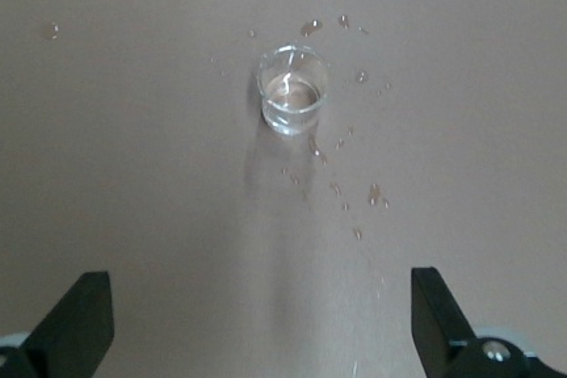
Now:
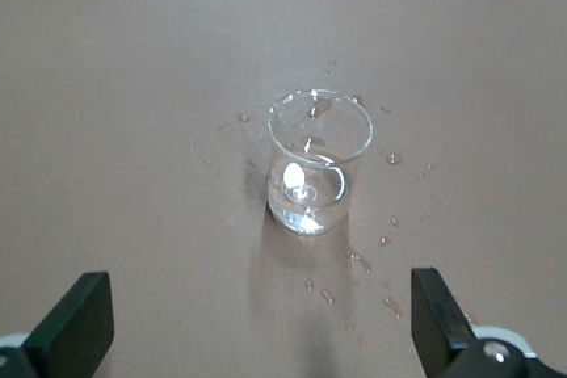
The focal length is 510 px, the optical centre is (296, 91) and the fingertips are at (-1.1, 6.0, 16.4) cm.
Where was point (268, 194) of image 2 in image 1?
[262, 106]
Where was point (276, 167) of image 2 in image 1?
[268, 87]
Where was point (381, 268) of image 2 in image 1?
[334, 162]
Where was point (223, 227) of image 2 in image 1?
[229, 128]
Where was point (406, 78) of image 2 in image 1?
out of view
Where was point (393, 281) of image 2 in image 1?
[340, 174]
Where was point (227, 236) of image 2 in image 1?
[231, 135]
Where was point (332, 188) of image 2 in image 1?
[309, 101]
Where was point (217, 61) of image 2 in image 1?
out of view
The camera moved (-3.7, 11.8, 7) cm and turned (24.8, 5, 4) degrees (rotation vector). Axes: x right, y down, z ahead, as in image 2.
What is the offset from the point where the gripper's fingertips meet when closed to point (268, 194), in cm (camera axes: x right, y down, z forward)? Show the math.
In image 1: (262, 106)
Lens distortion: small
Corrected for the turn = (262, 106) rotated by (-24.8, -5, -4) degrees = (219, 351)
Parallax in y = 351 − 194 = 157 px
Pixels from centre = 351 − 91 = 260 px
Depth = (focal length × move down − pixels from centre × move ahead) / parallax = (510 × 11.8 − 260 × 7) / 157 = (6018 − 1820) / 157 = 4198 / 157 = 26.7 cm
Right of the camera = (x − centre x) × depth / focal length = (268 − 296) × 26.7 / 510 = -1.5 cm
Down from the camera = (y − centre y) × depth / focal length = (194 − 91) × 26.7 / 510 = 5.4 cm
Offset = (right, down, depth) − fingertips = (-1.5, 5.4, 26.7) − (-1.1, 6.0, 16.4) = (-0.4, -0.6, 10.3) cm
Between the fingers? no
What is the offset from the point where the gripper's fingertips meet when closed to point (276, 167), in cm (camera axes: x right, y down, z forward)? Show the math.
In image 1: (268, 87)
Lens distortion: small
Corrected for the turn = (268, 87) rotated by (-24.8, -5, -4) degrees = (225, 327)
Parallax in y = 327 − 167 = 160 px
Pixels from centre = 327 − 91 = 236 px
Depth = (focal length × move down − pixels from centre × move ahead) / parallax = (510 × 11.8 − 236 × 7) / 160 = (6018 − 1652) / 160 = 4366 / 160 = 27.3 cm
Right of the camera = (x − centre x) × depth / focal length = (276 − 296) × 27.3 / 510 = -1.1 cm
Down from the camera = (y − centre y) × depth / focal length = (167 − 91) × 27.3 / 510 = 4.1 cm
Offset = (right, down, depth) − fingertips = (-1.1, 4.1, 27.3) − (-1.1, 6.0, 16.4) = (0.0, -1.9, 10.9) cm
Between the fingers? no
